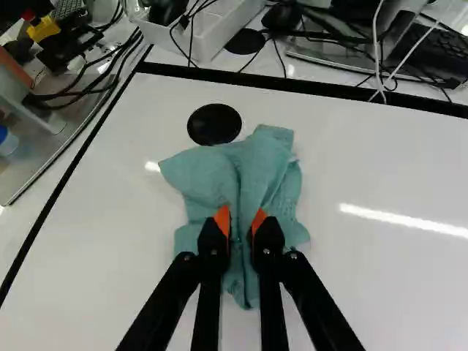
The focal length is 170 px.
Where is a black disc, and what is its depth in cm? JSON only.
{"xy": [215, 124], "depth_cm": 28.1}
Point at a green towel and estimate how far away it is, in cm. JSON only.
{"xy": [251, 183], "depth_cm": 17.9}
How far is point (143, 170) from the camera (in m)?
0.252
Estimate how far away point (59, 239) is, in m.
0.213
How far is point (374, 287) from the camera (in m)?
0.187
